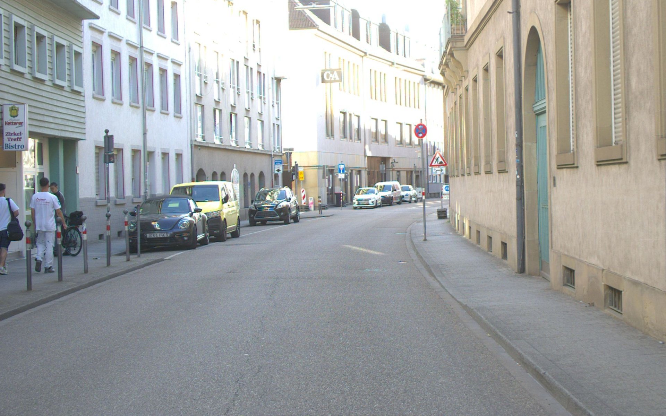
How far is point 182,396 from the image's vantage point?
344 inches

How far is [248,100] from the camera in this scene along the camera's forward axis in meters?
58.6

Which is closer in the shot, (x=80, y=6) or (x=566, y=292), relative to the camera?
(x=566, y=292)

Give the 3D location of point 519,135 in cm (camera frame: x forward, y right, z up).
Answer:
(2097, 332, 119)

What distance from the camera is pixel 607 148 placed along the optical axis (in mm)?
13160

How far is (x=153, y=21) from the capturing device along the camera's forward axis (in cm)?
4277

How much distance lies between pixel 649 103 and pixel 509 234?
38.8 feet

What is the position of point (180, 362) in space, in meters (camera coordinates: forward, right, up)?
(10.40, -1.32, -1.38)

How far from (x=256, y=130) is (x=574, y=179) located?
4546cm

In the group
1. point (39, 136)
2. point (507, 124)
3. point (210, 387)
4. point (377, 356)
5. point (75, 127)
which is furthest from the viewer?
point (75, 127)

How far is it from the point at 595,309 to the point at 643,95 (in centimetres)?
313

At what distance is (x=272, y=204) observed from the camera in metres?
52.9

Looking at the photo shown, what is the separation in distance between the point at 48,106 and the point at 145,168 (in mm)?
12379

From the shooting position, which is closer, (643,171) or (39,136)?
(643,171)

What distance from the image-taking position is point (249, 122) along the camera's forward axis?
192 feet

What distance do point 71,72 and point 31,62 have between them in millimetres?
3755

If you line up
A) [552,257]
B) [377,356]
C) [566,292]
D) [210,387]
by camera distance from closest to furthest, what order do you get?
[210,387] < [377,356] < [566,292] < [552,257]

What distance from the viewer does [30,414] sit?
814 centimetres

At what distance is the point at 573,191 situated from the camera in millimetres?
15665

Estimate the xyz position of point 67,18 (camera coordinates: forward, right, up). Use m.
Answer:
(30.56, -6.76, 4.74)

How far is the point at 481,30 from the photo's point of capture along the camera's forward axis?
89.3 feet

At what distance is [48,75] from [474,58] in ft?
34.0

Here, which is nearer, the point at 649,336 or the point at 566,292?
the point at 649,336
